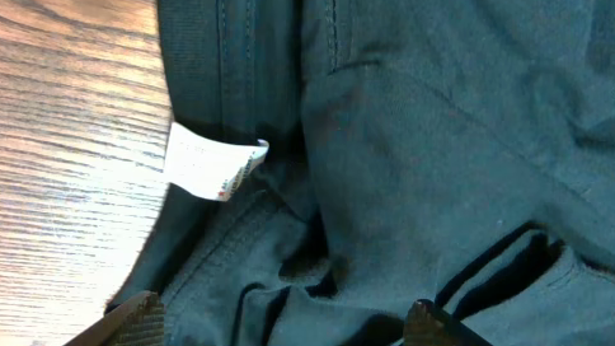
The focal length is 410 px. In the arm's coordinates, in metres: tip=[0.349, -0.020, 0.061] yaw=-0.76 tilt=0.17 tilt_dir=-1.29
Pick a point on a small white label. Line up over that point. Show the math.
Small white label: at (207, 166)
Going straight down, the gripper lands at: (258, 168)
Gap right in the picture ≈ -0.018 m
Gap up in the picture ≈ 0.003 m
Picture right, in the arm's axes = (cos(yaw), sin(yaw)) = (cos(-0.76), sin(-0.76)) = (0.725, -0.689)
Picture up, in the arm's axes = (-sin(yaw), cos(yaw)) = (0.689, 0.725)
Move = gap right × picture right + gap up × picture up = -0.018 × (0.725, -0.689) + 0.003 × (0.689, 0.725) = (-0.011, 0.015) m
Goal = tip + move = (0.349, -0.020) + (-0.011, 0.015) = (0.338, -0.005) m
Distance to move = √((-0.011)² + 0.015²) = 0.019 m
Lined up already (within 0.02 m)? 0.019 < 0.02, so yes
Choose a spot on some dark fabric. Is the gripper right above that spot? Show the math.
Dark fabric: at (454, 73)
Going straight down, the gripper lands at: (258, 168)
Gap right in the picture ≈ 0.069 m
Gap up in the picture ≈ 0.034 m
Picture right, in the arm's axes = (cos(yaw), sin(yaw)) = (cos(-0.76), sin(-0.76)) = (0.725, -0.689)
Picture up, in the arm's axes = (-sin(yaw), cos(yaw)) = (0.689, 0.725)
Move = gap right × picture right + gap up × picture up = 0.069 × (0.725, -0.689) + 0.034 × (0.689, 0.725) = (0.073, -0.023) m
Goal = tip + move = (0.349, -0.020) + (0.073, -0.023) = (0.422, -0.043) m
Distance to move = √(0.073² + (-0.023)²) = 0.077 m
Lined up (within 0.02 m)? 0.077 ≥ 0.02, so no
